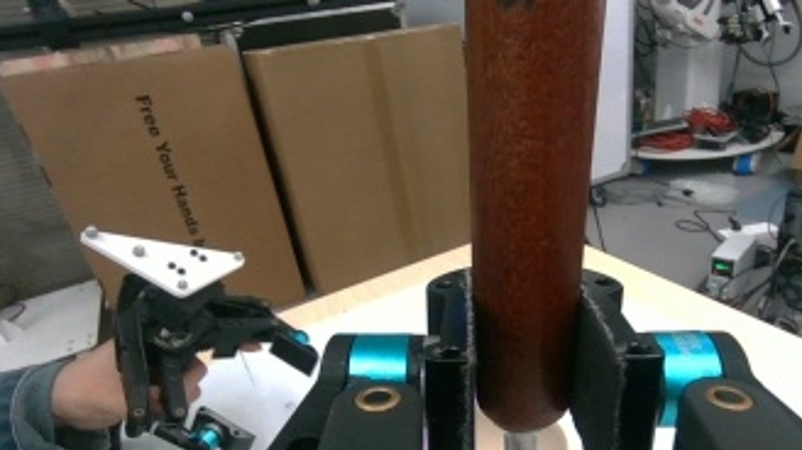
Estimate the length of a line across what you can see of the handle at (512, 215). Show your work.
Real size ≈ 1.8 cm
Endpoints: (473, 215), (585, 215)
Size in the image = 585 - 473 = 112 px
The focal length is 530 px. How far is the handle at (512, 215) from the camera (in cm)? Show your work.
Depth = focal length * real size / size in the image = 530 * 1.8 / 112 = 8.5 cm
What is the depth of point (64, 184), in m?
1.578
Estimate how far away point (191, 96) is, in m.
1.679
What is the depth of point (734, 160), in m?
2.822
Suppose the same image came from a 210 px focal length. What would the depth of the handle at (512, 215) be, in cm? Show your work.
Depth = focal length * real size / size in the image = 210 * 1.8 / 112 = 3.4 cm
